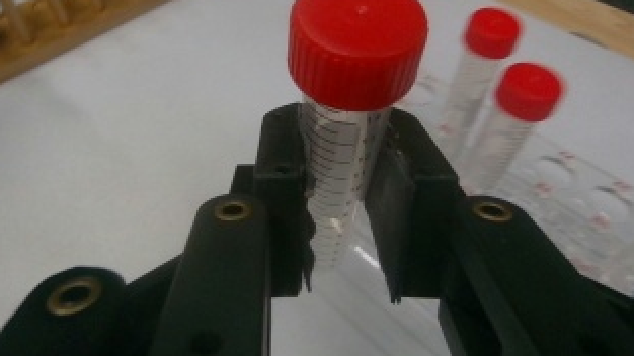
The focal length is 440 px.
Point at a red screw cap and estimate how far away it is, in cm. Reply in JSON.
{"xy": [495, 25], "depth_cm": 17.2}
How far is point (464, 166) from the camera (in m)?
0.196
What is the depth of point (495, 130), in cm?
16.7
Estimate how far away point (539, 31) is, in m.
0.367
